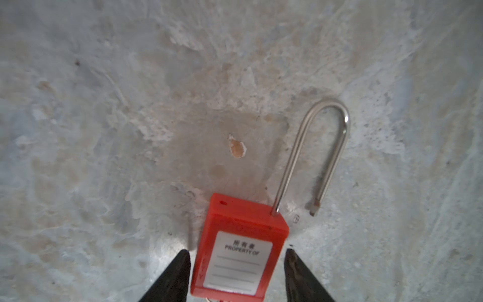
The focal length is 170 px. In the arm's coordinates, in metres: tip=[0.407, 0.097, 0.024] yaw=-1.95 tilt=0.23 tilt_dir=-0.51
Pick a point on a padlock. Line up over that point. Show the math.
Padlock: at (245, 230)
Going straight down, the gripper lands at: (230, 260)
Error right in the picture: about 0.006 m
Error up in the picture: about 0.025 m
Picture right, in the arm's axes = (cos(yaw), sin(yaw)) = (cos(-1.95), sin(-1.95)) = (-0.370, -0.929)
Picture up, in the arm's axes = (-sin(yaw), cos(yaw)) = (0.929, -0.370)
Move = error right * picture right + error up * picture up = 0.006 * (-0.370, -0.929) + 0.025 * (0.929, -0.370) = (0.021, -0.015) m
New position = tip + move = (0.407, 0.097) + (0.021, -0.015) = (0.428, 0.082) m
Length of the move = sqrt(0.021^2 + (-0.015)^2) = 0.026 m
Lined up before moving (within 0.02 m)? 0.026 >= 0.02, so no
